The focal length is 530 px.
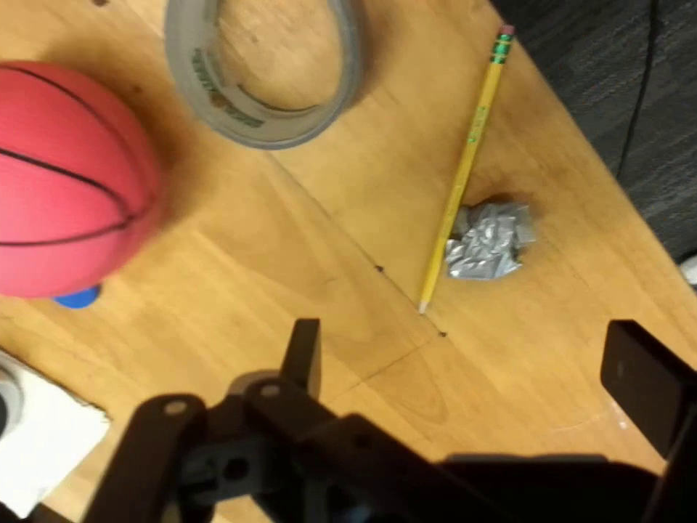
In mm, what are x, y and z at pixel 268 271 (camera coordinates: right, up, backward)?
(-55, -7, -364)

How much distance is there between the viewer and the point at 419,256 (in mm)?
341

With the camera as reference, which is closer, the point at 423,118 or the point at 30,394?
the point at 423,118

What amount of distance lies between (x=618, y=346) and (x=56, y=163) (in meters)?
0.238

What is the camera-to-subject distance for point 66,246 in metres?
0.259

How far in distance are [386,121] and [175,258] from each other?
0.175 metres

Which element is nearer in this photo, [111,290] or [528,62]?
[528,62]

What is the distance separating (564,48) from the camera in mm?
1060

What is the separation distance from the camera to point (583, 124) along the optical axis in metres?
1.131

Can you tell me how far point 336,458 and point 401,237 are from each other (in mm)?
255

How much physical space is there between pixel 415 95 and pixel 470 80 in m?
0.030

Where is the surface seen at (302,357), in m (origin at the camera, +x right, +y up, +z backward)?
(-0.011, -0.024, -0.132)

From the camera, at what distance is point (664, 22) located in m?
1.012

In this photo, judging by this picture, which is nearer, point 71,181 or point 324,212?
point 71,181

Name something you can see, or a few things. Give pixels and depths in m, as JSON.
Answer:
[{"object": "pencil", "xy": [463, 175], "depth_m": 0.302}, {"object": "ball", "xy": [27, 181], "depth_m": 0.239}]

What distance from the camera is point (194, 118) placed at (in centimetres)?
31.7

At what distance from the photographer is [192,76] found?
0.259 meters

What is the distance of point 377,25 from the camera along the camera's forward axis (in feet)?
0.906
